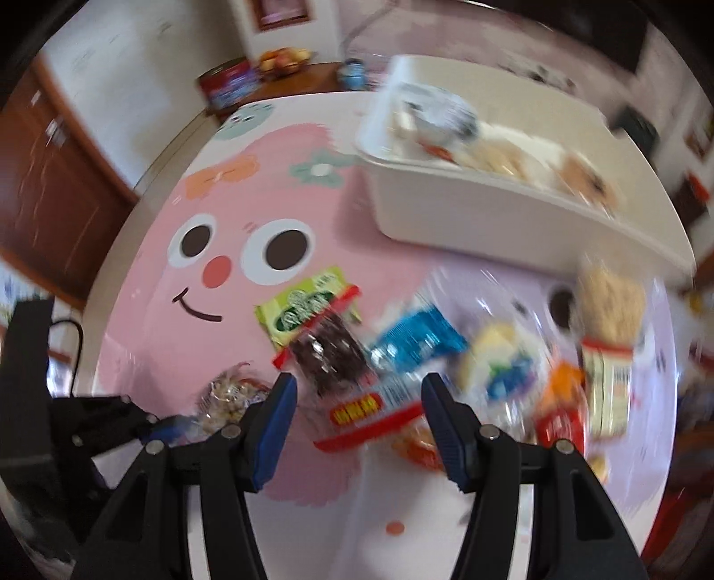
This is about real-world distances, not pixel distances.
Please estimate how far the point at (366, 320) lies from the point at (242, 482). Answer: 14.1 centimetres
Say whether the point at (223, 164) is located less than 50 centimetres from the camera that shot this. Answer yes or no. Answer: yes
Depth to the point at (224, 369), please. Answer: 18.7 centimetres
What's the difference between how far the point at (366, 320) is and how far the point at (242, 482) is from the camera? Answer: 13.0 centimetres
Need the closer of the point at (473, 299) and the point at (331, 179) to the camera. Answer: the point at (473, 299)
In the actual world, the point at (461, 322) is how far from the point at (473, 299)? Answer: 2.1 centimetres
What depth does the camera see the point at (461, 322) at? Answer: 18.2 centimetres
